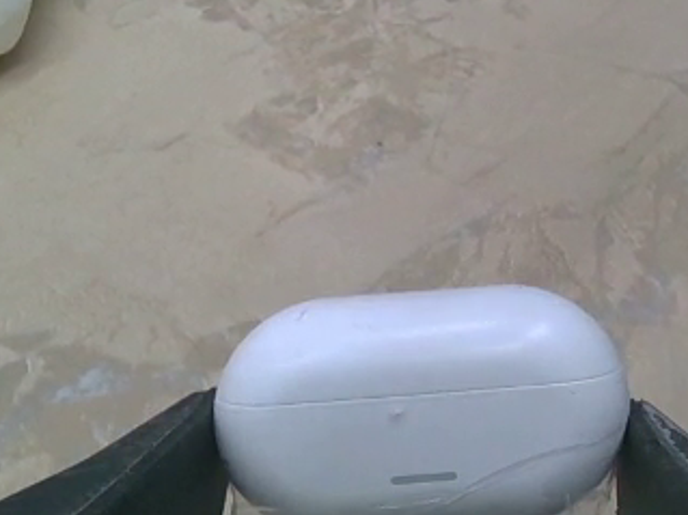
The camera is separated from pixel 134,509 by 11 centimeters.
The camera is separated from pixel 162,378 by 31 centimeters.
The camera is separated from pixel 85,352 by 33 centimeters.
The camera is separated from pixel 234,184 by 39 centimeters.
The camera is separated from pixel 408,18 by 50 centimeters.
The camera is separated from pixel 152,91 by 45 centimeters.
